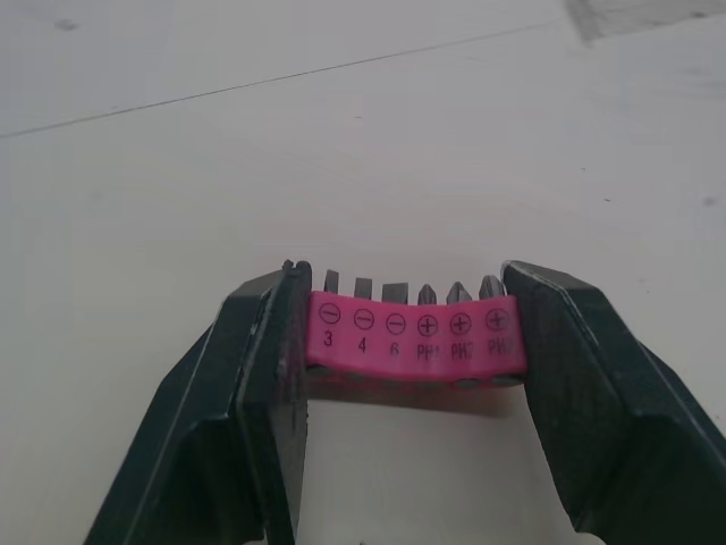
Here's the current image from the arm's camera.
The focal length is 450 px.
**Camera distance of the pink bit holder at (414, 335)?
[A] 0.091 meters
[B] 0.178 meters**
[A] 0.091 meters

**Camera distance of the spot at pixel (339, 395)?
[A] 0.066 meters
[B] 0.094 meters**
[B] 0.094 meters

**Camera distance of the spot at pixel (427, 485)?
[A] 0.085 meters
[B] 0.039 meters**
[A] 0.085 meters

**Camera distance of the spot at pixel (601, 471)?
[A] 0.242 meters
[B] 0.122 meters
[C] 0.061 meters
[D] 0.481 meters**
[C] 0.061 meters

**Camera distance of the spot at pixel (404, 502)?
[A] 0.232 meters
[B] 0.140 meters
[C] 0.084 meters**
[C] 0.084 meters

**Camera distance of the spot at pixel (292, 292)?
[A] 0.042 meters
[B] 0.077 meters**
[B] 0.077 meters

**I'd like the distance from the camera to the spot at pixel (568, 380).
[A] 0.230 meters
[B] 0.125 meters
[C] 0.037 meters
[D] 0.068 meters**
[D] 0.068 meters

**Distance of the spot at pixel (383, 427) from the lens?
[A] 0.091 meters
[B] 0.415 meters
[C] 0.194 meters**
[A] 0.091 meters

